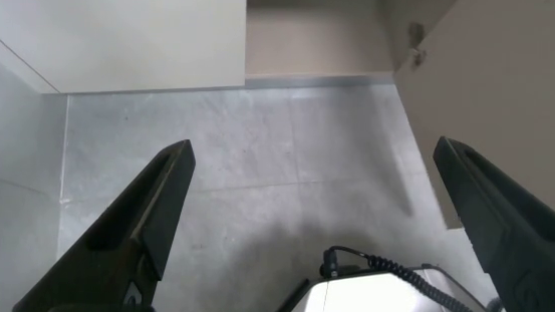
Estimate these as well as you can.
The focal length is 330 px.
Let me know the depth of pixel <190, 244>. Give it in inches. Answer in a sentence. The camera sees pixel <190, 244> at a depth of 30.5 in.
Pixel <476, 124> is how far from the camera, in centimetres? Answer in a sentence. Pixel <476, 124> has a depth from the camera of 59.6 cm.
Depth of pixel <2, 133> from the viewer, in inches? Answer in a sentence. The camera sees pixel <2, 133> at a depth of 23.9 in.
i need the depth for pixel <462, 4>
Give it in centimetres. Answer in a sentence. Along the camera's viewing axis, pixel <462, 4> is 56.5 cm out.
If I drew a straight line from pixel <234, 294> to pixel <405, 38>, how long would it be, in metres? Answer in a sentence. In the real scene, pixel <234, 294> and pixel <405, 38> are separated by 0.738 m, point to point.
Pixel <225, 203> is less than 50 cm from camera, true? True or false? false
